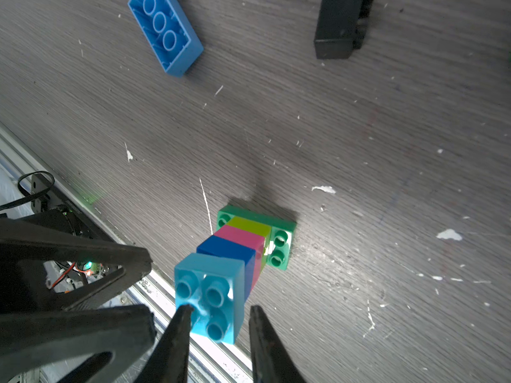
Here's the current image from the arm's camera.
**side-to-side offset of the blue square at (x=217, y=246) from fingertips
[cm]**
0.5 left

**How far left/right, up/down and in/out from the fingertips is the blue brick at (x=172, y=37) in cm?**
4.3 left / 11.5 up / 14.0 forward

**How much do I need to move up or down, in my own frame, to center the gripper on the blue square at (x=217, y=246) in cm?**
0.2 up

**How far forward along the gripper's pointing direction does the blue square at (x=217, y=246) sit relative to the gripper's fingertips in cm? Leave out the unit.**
4.1

